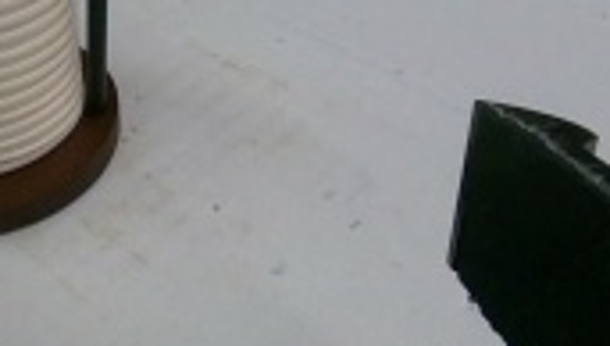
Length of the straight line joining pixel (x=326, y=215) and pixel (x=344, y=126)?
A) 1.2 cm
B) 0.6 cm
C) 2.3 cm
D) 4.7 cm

D) 4.7 cm

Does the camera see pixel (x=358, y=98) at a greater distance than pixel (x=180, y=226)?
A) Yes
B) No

A) Yes

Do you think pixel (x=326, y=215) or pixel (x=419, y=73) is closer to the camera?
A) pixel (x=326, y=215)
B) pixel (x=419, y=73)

A) pixel (x=326, y=215)

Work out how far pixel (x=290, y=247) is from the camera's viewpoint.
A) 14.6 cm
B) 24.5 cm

B) 24.5 cm

